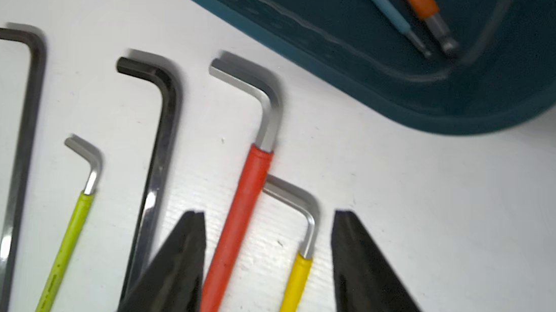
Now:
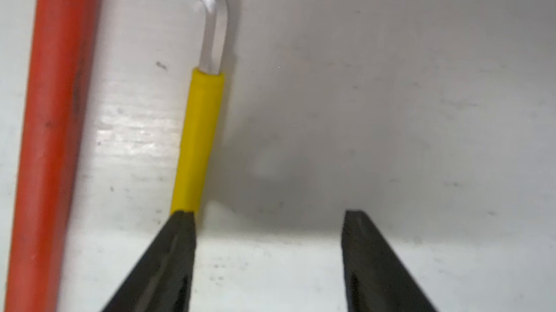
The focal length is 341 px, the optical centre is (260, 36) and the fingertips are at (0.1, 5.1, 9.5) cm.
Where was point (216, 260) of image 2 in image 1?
out of view
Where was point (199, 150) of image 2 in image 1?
[293, 301]
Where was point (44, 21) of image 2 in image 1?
[232, 214]
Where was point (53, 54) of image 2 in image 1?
[233, 230]
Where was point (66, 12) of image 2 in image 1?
[243, 212]
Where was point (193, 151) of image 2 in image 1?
[290, 299]
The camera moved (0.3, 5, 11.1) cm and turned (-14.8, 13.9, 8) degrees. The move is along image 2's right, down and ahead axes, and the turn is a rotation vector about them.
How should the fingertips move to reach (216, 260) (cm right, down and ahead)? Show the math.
In image 1: out of view, so can't triangulate
Depth ≈ 11.5 cm
Right of the camera ≈ -1.5 cm
Down from the camera ≈ 7.1 cm
Offset = (right, down, depth) - fingertips = (-1.5, 7.1, 11.5) - (0.1, 5.1, 9.5) = (-1.6, 2.0, 2.0) cm
Between the fingers? no
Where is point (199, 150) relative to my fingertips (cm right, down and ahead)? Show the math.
In image 1: (293, 301)
Lens distortion: small
With the camera's turn undone = (293, 301) rotated by (14.8, -13.9, -8) degrees = (237, 180)
Parallax in x = 237 - 199 = 38 px
Pixels from centre = 237 - 260 = -23 px
Depth = (focal length * move right - pixels from centre * move ahead) / parallax = (341 * 0.3 - (-23) * 11.1) / 38 = (102.3 - (-255.3)) / 38 = 357.6 / 38 = 9.4 cm
Right of the camera ≈ -1.7 cm
Down from the camera ≈ 2.9 cm
Offset = (right, down, depth) - fingertips = (-1.7, 2.9, 9.4) - (0.1, 5.1, 9.5) = (-1.8, -2.2, -0.1) cm
Between the fingers? no
